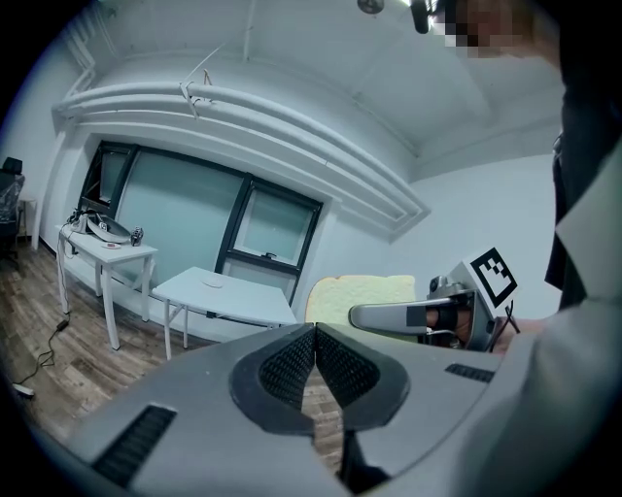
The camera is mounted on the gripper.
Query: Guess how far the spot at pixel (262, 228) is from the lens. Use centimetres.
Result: about 161.0 cm
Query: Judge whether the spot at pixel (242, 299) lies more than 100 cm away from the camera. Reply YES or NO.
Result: NO
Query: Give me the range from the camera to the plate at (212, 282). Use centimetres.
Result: about 87.2 cm
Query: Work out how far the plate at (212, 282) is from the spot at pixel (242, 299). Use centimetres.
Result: about 26.3 cm
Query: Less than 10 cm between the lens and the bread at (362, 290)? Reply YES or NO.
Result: NO
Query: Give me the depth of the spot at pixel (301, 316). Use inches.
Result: about 58.6 in
